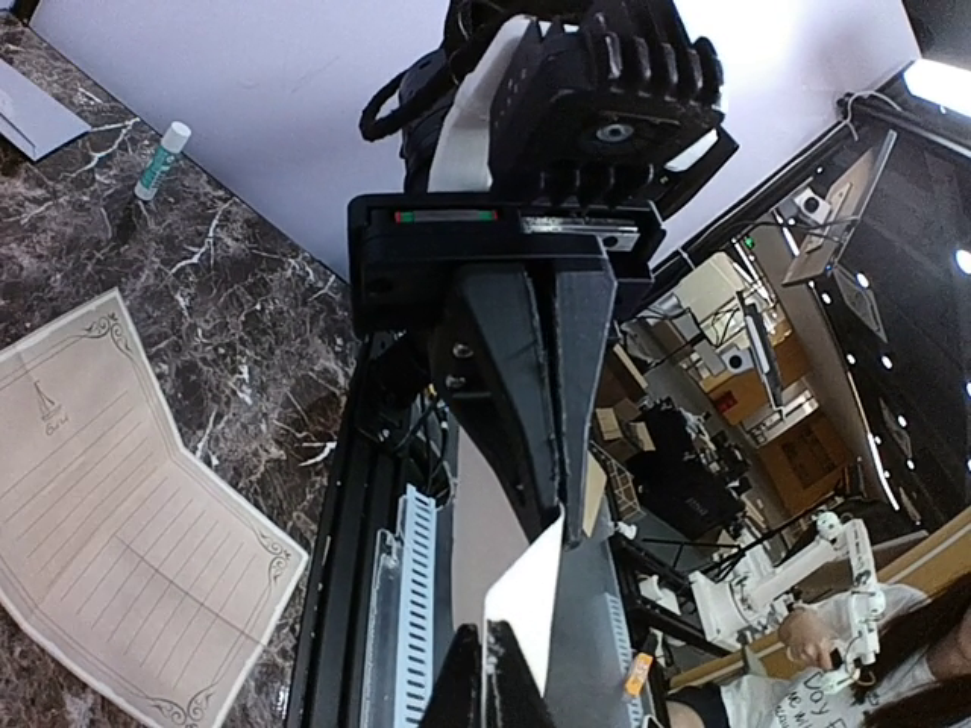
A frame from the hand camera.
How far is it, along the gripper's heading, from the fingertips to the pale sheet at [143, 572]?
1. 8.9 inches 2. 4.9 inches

2.

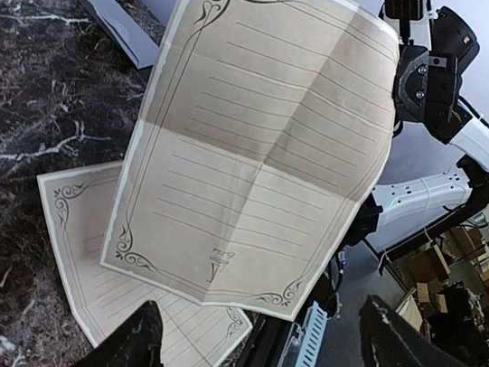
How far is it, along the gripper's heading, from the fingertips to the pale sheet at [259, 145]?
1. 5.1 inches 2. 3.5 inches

1.

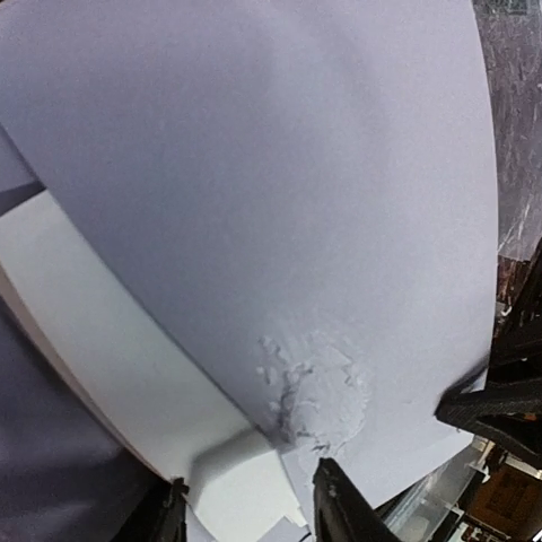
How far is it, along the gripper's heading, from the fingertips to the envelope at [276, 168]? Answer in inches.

0.7 inches.

